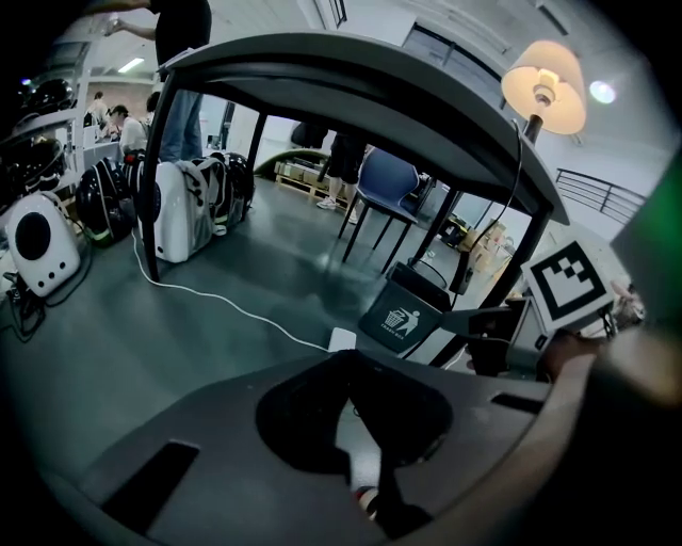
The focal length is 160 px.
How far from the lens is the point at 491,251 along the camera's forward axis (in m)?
2.831

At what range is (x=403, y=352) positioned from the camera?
64.4 centimetres

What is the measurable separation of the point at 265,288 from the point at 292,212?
953 mm

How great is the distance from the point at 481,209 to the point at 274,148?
4.709m

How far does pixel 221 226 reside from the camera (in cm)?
68.6

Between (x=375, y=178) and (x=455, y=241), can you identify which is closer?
(x=375, y=178)

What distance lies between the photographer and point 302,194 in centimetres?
194.8

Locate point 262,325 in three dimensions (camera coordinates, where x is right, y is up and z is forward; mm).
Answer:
(-285, -186, 512)

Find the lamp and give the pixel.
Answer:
[544, 87]

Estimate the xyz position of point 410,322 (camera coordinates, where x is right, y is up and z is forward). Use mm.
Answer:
(230, -175, 527)

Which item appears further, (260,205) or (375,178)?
(260,205)

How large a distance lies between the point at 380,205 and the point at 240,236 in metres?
0.825

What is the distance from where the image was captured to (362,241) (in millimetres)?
1410

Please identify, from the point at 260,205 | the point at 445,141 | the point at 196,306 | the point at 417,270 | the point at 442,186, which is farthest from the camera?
the point at 442,186

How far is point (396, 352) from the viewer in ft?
2.058

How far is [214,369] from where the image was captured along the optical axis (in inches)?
13.57

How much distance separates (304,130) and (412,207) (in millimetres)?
2675

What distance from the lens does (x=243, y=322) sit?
19.33 inches
